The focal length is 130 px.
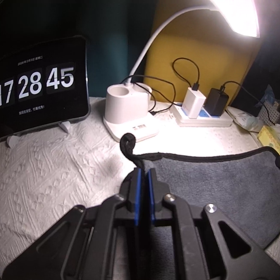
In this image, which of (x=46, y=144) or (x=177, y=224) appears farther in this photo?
(x=46, y=144)

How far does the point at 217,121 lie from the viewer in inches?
12.20

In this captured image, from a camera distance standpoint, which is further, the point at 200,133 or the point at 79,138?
the point at 200,133

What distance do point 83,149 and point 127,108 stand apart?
10.6 centimetres

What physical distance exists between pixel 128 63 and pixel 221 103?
0.820 ft

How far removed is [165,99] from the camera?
341 millimetres

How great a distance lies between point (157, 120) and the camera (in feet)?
0.964

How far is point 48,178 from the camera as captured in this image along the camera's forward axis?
0.156m

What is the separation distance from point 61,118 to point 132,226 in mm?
238

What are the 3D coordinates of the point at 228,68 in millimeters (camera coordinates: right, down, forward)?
(229, -185, 249)

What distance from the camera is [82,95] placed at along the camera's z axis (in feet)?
0.768

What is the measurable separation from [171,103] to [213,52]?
0.182 meters

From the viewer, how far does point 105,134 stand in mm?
238

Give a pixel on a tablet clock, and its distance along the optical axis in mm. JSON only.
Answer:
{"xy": [36, 86], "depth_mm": 183}

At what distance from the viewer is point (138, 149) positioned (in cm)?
22.9

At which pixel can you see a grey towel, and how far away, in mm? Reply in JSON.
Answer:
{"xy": [215, 185], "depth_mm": 148}

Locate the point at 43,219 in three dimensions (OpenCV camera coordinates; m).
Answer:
(-0.126, 0.103, 0.113)

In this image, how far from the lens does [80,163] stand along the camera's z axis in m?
0.187

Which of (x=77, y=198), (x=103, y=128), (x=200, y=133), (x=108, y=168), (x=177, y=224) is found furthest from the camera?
(x=200, y=133)
